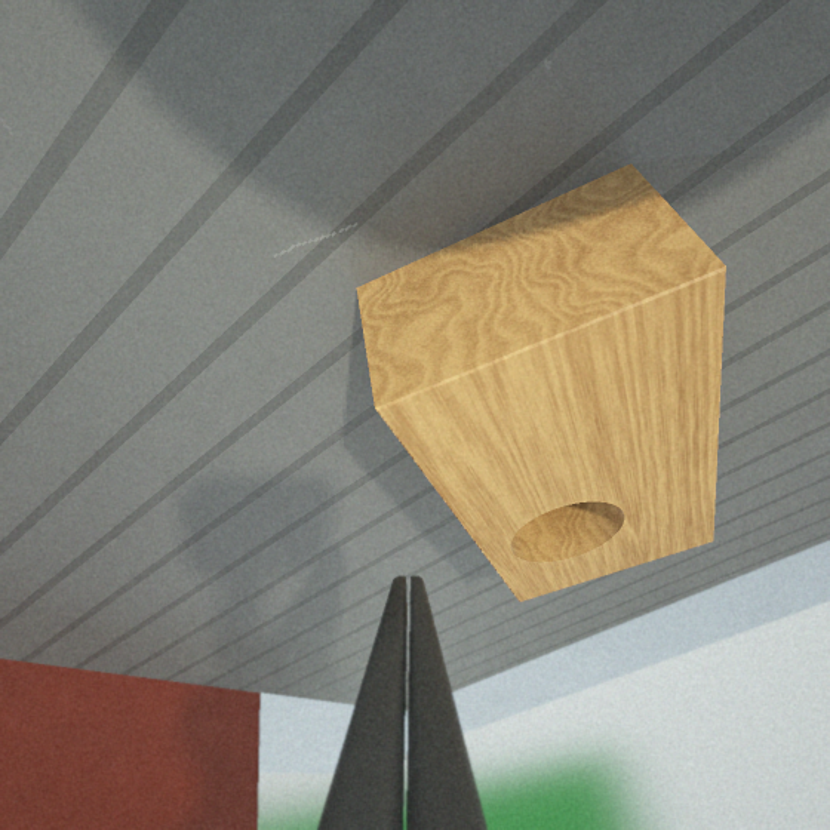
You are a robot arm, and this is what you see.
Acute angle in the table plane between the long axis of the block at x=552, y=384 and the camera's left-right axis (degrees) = 68
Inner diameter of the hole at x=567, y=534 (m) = 0.038
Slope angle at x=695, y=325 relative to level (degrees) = 0
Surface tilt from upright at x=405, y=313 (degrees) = 0
